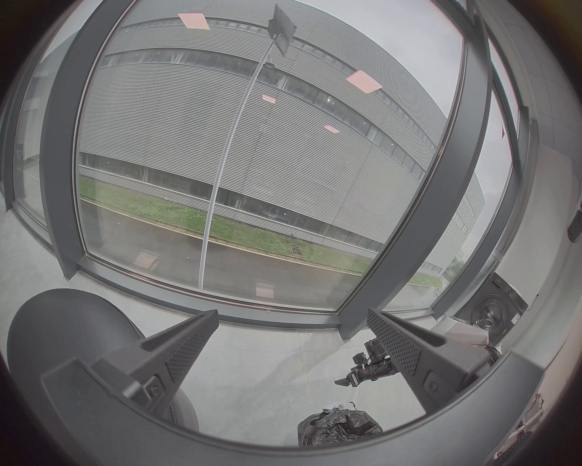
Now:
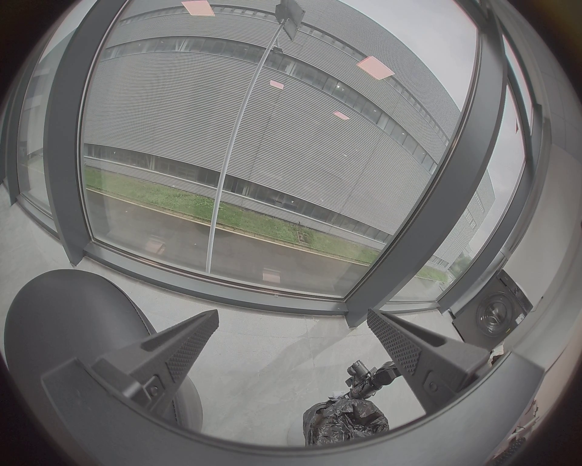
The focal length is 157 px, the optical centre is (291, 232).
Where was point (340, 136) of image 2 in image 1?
[331, 149]
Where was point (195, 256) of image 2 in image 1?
[188, 271]
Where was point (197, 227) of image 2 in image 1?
[190, 240]
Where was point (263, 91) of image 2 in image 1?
[256, 105]
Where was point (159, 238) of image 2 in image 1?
[150, 250]
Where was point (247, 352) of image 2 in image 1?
[242, 367]
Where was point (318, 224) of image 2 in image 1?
[311, 236]
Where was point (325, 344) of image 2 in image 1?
[321, 356]
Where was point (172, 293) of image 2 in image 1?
[164, 307]
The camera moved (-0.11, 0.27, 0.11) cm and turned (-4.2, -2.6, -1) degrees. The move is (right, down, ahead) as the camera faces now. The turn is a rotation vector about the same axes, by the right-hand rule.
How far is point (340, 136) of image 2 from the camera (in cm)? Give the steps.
Match in image 1: (331, 149)
Lens distortion: too large to triangulate
Depth ≈ 39.9 cm
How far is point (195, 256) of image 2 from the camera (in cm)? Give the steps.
Match in image 1: (188, 271)
Lens distortion: too large to triangulate
Depth ≈ 57.1 cm
